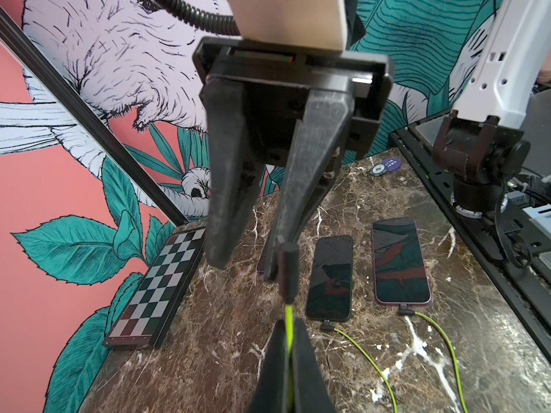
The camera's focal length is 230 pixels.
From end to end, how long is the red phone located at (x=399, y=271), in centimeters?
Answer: 14.4 cm.
